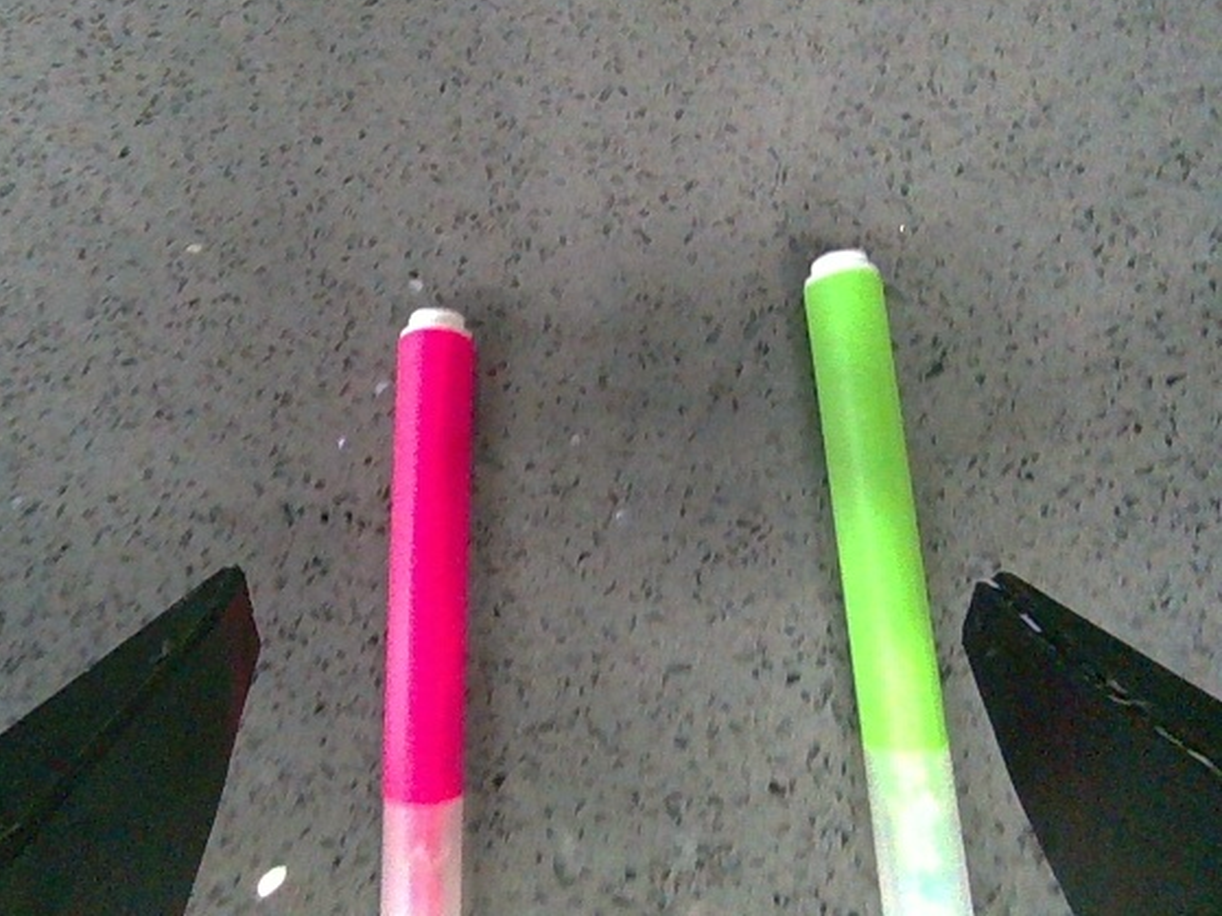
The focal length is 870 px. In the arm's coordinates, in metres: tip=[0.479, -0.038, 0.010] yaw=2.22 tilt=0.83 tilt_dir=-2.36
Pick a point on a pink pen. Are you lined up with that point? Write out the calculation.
Pink pen: pixel (427, 586)
Spot straight below the gripper: (611, 625)
Gap right in the picture ≈ -0.034 m
Gap up in the picture ≈ 0.006 m
Picture right, in the arm's axes = (cos(yaw), sin(yaw)) = (cos(2.22), sin(2.22)) = (-0.605, 0.797)
Picture up, in the arm's axes = (-sin(yaw), cos(yaw)) = (-0.797, -0.605)
Move = gap right · picture right + gap up · picture up = -0.034 · (-0.605, 0.797) + 0.006 · (-0.797, -0.605) = (0.016, -0.031) m
New position = tip + move = (0.479, -0.038) + (0.016, -0.031) = (0.495, -0.069) m
Length of the move = √(0.016² + (-0.031)²) = 0.035 m
Lined up (within 0.02 m)? 0.035 ≥ 0.02, so no
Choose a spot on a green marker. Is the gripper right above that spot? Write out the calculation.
Green marker: pixel (923, 877)
Spot straight below the gripper: (611, 625)
Gap right in the picture ≈ 0.053 m
Gap up in the picture ≈ -0.043 m
Picture right, in the arm's axes = (cos(yaw), sin(yaw)) = (cos(2.22), sin(2.22)) = (-0.605, 0.797)
Picture up, in the arm's axes = (-sin(yaw), cos(yaw)) = (-0.797, -0.605)
Move = gap right · picture right + gap up · picture up = 0.053 · (-0.605, 0.797) + (-0.043) · (-0.797, -0.605) = (0.002, 0.068) m
New position = tip + move = (0.479, -0.038) + (0.002, 0.068) = (0.481, 0.030) m
Length of the move = √(0.002² + 0.068²) = 0.068 m
Lined up (within 0.02 m)? 0.068 ≥ 0.02, so no
